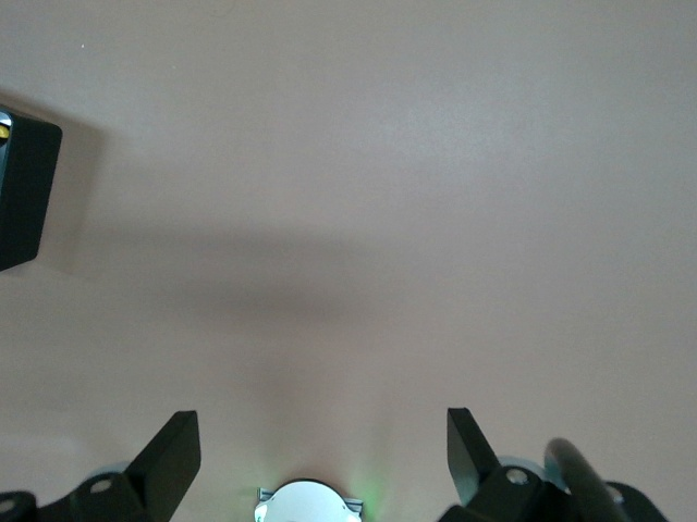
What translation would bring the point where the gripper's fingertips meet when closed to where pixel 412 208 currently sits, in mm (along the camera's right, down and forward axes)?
(102, -141, 467)

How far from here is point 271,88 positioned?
0.612 m

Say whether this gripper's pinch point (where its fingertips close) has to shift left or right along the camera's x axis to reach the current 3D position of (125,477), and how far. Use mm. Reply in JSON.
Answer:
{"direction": "left", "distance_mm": 46}

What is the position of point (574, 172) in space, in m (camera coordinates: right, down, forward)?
(0.322, -0.131, 0.604)

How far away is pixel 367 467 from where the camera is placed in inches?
28.38

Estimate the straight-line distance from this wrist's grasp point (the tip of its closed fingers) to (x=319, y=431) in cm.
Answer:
59.6

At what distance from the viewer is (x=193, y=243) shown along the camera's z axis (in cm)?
66.6

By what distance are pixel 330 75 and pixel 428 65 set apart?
13.9 centimetres

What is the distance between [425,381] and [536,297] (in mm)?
218

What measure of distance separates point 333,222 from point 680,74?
51.8 centimetres

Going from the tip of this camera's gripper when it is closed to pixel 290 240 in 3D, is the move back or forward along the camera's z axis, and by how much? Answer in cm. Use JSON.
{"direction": "forward", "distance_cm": 49.0}

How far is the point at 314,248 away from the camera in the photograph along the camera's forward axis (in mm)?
654

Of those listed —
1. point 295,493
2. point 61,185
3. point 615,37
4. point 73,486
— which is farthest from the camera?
point 73,486

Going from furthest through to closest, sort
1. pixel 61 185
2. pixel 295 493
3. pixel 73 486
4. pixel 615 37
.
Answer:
pixel 73 486
pixel 295 493
pixel 61 185
pixel 615 37

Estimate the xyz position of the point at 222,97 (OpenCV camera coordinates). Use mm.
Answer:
(-190, -245, 619)

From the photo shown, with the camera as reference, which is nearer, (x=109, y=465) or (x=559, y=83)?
(x=559, y=83)

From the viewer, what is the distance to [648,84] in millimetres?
574

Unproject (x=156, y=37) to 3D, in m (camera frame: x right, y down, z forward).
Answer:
(-0.284, -0.329, 0.609)

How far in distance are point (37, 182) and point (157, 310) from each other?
0.852 feet

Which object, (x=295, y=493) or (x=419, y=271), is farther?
(x=295, y=493)

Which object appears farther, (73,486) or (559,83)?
(73,486)

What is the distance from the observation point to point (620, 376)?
0.657m

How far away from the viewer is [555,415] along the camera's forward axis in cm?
67.8

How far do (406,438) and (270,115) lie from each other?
56.1 centimetres

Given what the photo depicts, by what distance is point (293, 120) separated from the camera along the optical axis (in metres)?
0.618

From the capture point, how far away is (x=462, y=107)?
0.598 metres

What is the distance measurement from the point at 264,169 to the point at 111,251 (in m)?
0.289
